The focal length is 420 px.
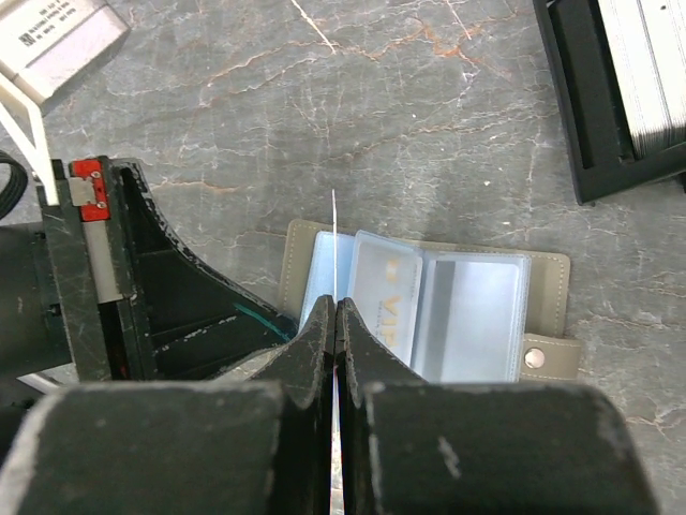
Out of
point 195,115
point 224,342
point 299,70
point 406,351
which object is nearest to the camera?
point 224,342

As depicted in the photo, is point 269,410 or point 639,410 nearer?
point 269,410

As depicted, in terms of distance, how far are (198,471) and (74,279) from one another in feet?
0.432

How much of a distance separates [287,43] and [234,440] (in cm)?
31.9

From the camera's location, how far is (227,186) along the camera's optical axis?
30.3 centimetres

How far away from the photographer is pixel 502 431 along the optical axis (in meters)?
0.032

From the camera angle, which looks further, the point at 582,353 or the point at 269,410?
the point at 582,353

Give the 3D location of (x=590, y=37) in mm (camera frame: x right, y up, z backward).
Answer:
(115, 102, -192)

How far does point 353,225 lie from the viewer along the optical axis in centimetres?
26.8

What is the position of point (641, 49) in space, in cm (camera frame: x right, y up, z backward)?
(12.7, 8.9, -17.6)

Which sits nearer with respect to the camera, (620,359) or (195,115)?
(620,359)

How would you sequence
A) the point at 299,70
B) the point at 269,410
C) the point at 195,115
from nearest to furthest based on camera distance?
1. the point at 269,410
2. the point at 299,70
3. the point at 195,115

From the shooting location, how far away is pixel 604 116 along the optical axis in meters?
0.188

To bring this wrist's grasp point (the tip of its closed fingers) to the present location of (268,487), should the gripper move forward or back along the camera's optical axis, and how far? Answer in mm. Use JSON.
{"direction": "back", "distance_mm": 116}

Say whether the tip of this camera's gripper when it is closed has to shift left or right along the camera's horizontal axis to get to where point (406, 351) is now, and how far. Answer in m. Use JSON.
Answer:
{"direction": "right", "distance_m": 0.037}

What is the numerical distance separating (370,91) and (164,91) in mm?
173

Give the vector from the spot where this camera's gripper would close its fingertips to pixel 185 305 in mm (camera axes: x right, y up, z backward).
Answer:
(-66, -3, -35)

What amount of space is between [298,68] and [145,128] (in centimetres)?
13.8

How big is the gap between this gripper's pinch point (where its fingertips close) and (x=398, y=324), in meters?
0.077

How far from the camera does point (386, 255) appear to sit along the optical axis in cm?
21.3

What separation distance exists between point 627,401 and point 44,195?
0.265 meters

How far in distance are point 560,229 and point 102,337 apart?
22.3 cm

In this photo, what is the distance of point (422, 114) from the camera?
0.261 meters

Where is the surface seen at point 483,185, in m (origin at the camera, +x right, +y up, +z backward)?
(0.083, 0.043, -0.244)

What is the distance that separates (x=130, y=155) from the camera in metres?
0.339

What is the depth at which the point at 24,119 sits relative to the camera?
0.432 ft

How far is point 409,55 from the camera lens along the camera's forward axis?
10.58 inches
